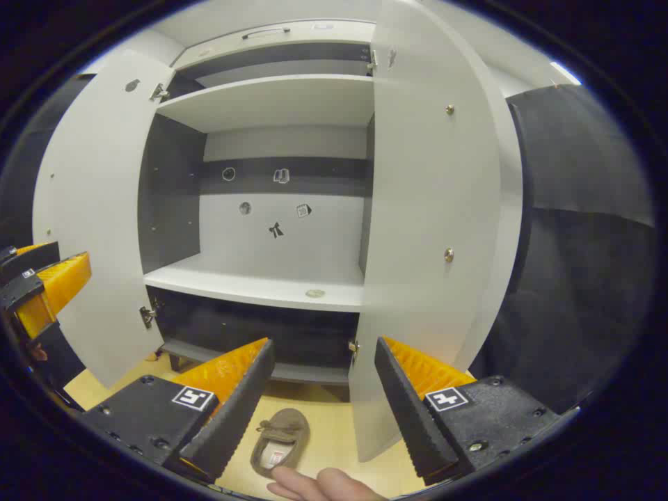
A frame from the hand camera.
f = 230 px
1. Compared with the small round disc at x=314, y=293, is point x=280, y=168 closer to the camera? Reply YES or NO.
NO.
